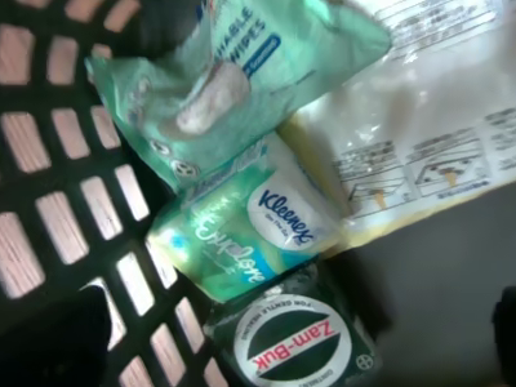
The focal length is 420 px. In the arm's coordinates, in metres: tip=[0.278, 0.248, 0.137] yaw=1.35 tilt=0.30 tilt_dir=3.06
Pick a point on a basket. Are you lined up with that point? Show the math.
Basket: pixel (25, 199)
Spot straight below the gripper: (304, 216)
Offset right in the picture: about -0.092 m
Offset up in the picture: about 0.014 m
Picture right, in the arm's axes = (cos(yaw), sin(yaw)) = (cos(1.35), sin(1.35)) = (0.219, 0.976)
Picture up, in the arm's axes = (-sin(yaw), cos(yaw)) = (-0.976, 0.219)
Move = offset right * picture right + offset up * picture up = -0.092 * (0.219, 0.976) + 0.014 * (-0.976, 0.219) = (-0.034, -0.087) m
Goal = tip + move = (0.278, 0.248) + (-0.034, -0.087) = (0.244, 0.161) m
Distance to move = sqrt((-0.034)^2 + (-0.087)^2) = 0.093 m
Lined up (within 0.02 m)? 0.093 >= 0.02, so no
